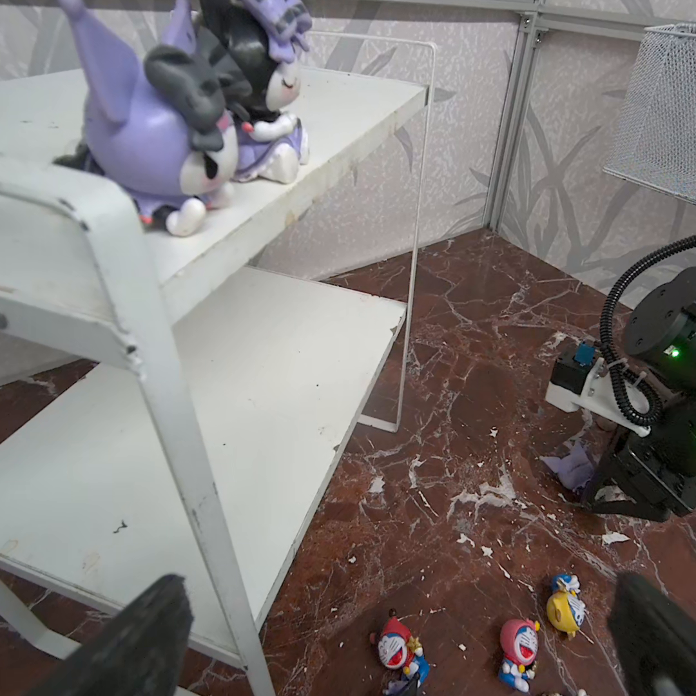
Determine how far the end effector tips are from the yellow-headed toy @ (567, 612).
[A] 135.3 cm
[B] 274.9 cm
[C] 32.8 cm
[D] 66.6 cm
C
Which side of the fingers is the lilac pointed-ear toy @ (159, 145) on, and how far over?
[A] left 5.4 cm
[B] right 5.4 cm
A
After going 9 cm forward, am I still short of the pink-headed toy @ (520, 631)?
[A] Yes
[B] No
A
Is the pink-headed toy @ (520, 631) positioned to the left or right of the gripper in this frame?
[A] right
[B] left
A
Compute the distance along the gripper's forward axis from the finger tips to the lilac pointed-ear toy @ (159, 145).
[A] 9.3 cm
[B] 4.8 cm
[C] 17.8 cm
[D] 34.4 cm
B
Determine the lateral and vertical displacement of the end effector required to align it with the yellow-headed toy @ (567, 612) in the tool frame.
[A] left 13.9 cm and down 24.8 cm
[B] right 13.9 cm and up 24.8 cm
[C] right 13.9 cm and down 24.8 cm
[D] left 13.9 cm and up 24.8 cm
C
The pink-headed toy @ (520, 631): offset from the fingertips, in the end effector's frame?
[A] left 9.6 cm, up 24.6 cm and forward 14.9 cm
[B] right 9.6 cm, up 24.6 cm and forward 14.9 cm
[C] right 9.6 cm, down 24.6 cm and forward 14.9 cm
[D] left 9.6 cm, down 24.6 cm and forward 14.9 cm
C
